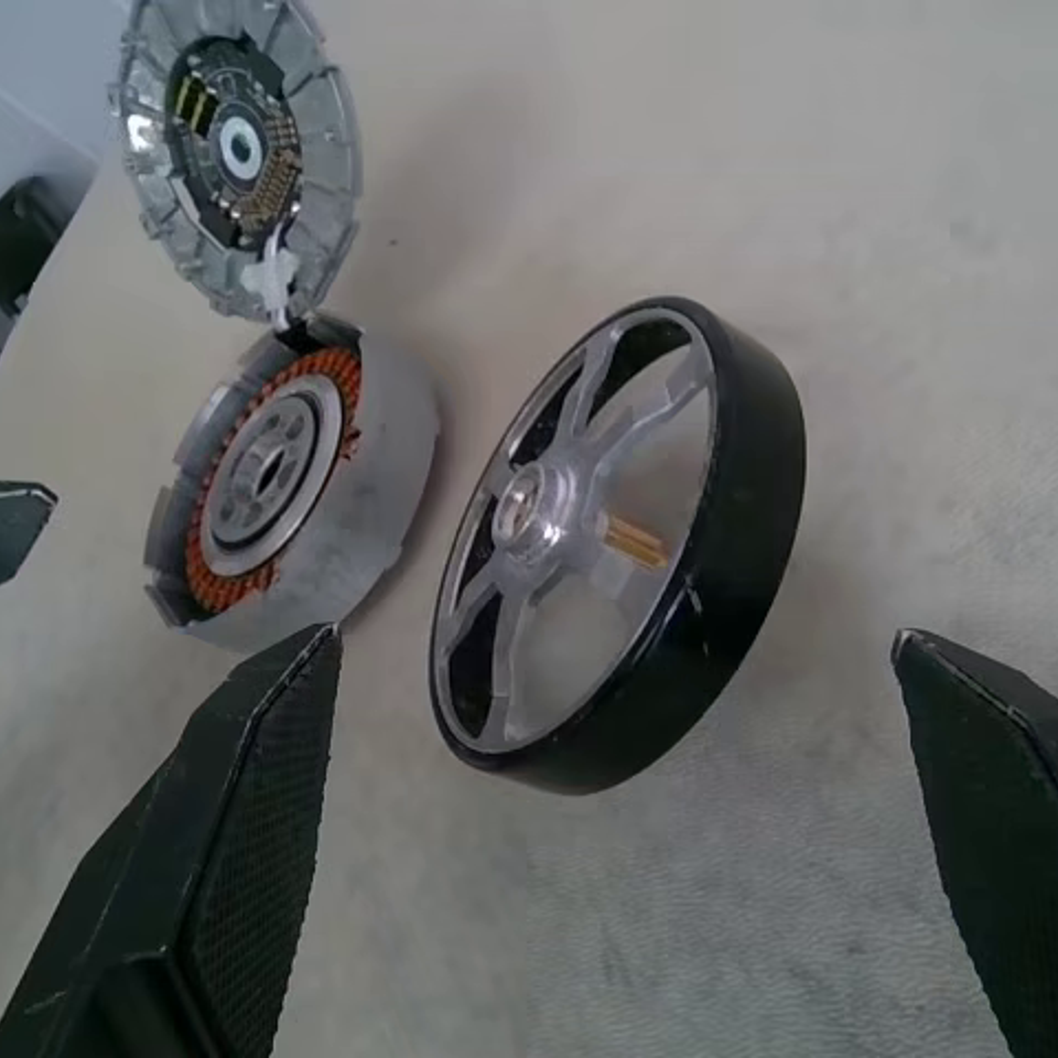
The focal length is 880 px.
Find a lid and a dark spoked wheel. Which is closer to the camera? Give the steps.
Lid: pixel (241, 142), depth ≈ 22.3 cm
Dark spoked wheel: pixel (622, 545), depth ≈ 12.7 cm
Compare the depths: 12.7 < 22.3
Answer: dark spoked wheel
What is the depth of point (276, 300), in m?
0.231
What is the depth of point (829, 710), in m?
0.123
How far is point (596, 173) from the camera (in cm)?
21.9
